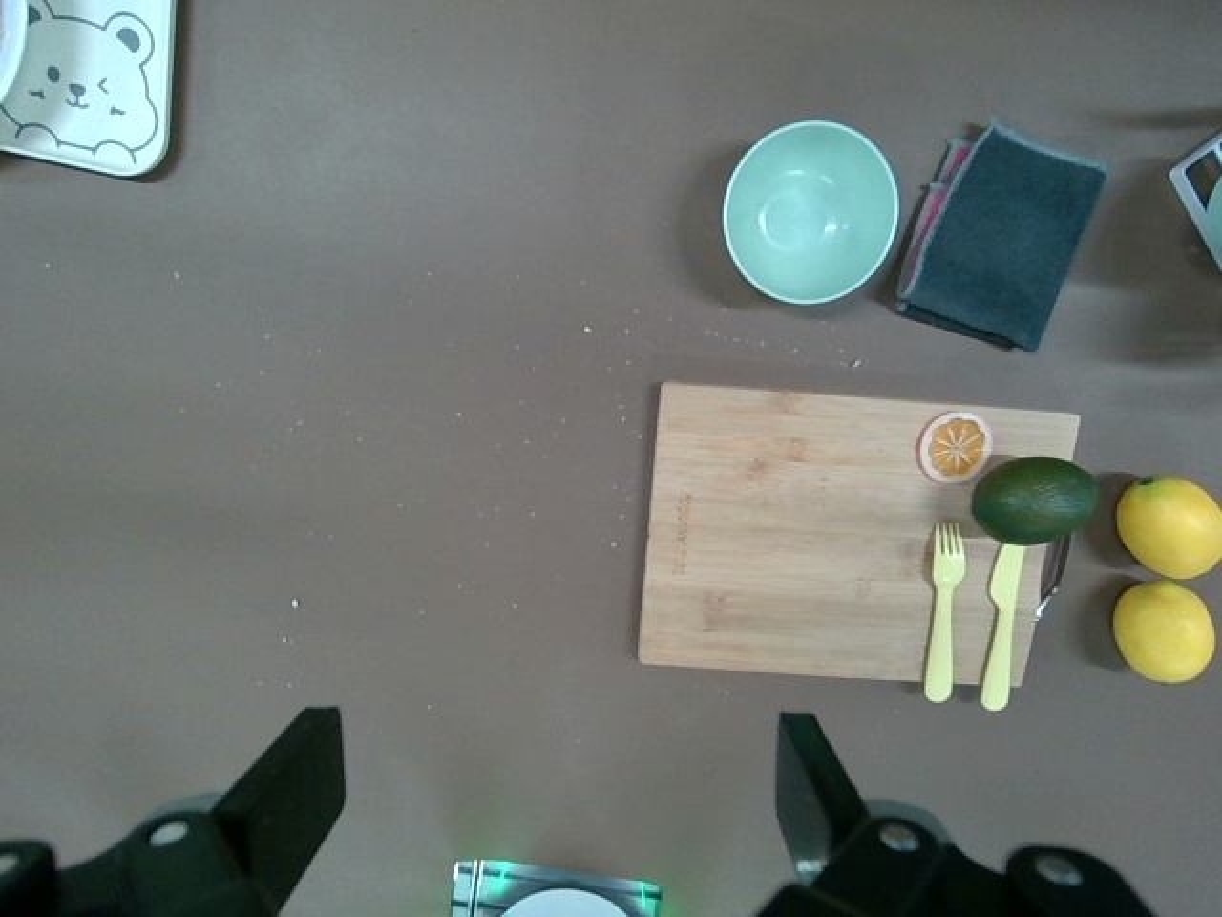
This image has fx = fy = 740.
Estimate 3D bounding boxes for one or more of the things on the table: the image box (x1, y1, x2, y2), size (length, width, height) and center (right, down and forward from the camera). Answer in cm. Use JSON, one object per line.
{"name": "mint green bowl", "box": [724, 120, 899, 306], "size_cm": [11.9, 11.2, 4.9], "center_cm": [13.9, -17.3, 52.9]}
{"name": "dark green towel", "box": [899, 124, 1106, 352], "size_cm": [14.2, 11.3, 2.3], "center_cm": [28.4, -16.2, 54.1]}

